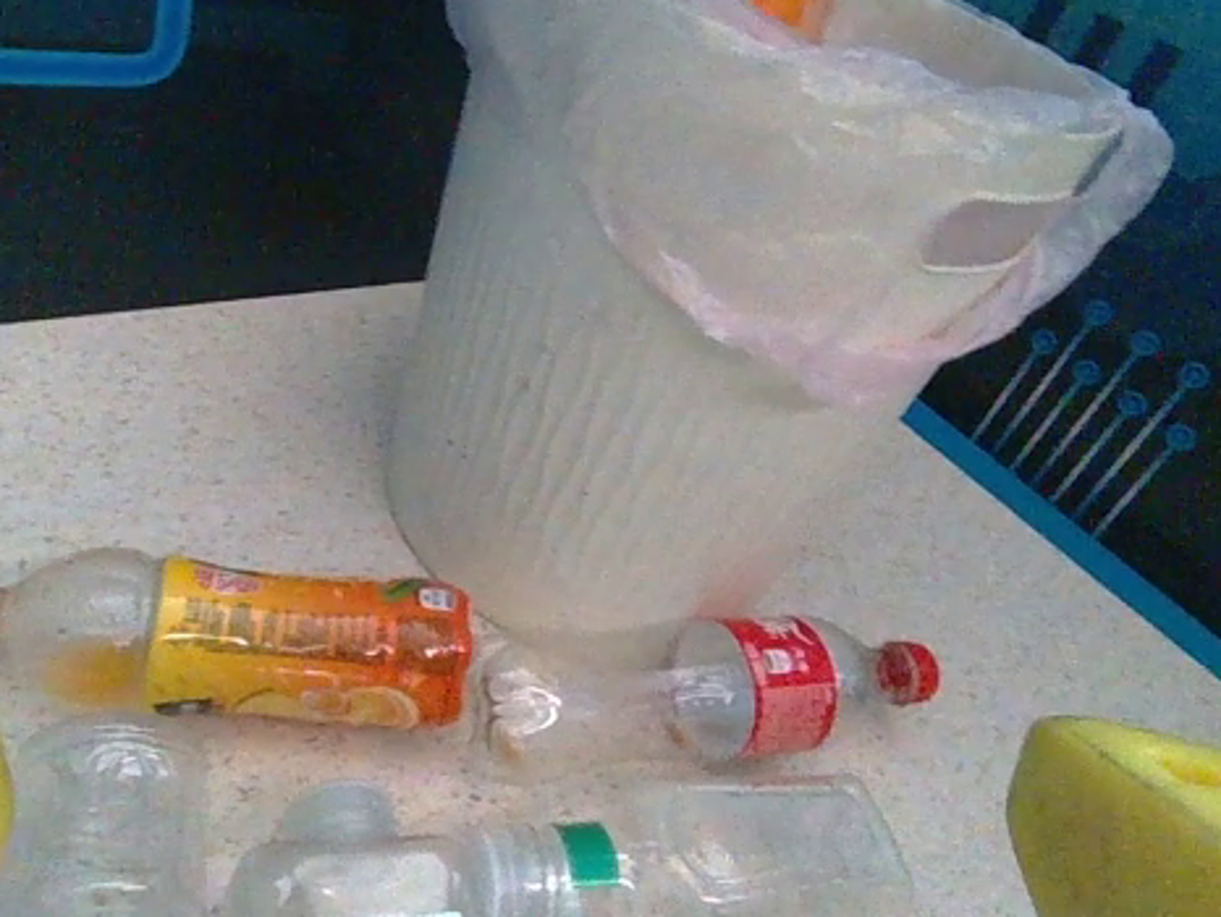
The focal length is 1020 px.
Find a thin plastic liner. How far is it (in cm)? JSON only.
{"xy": [855, 208], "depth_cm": 32.7}
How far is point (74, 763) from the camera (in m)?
0.320
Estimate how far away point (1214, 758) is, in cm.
8.0
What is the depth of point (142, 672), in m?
0.373
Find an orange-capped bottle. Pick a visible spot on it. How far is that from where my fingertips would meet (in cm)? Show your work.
Where the fingertips would meet: at (506, 766), depth ≈ 9.3 cm
Orange-capped bottle: at (106, 627), depth ≈ 37.2 cm
Forward = object depth - fingertip depth = 37.2 - 9.3 = 27.9 cm
Right of the fingertips ≈ -14.3 cm
Down from the fingertips ≈ 5.2 cm
Distance = √(forward² + right² + down²) = √(27.9² + (-14.3)² + 5.2²) = 31.8 cm
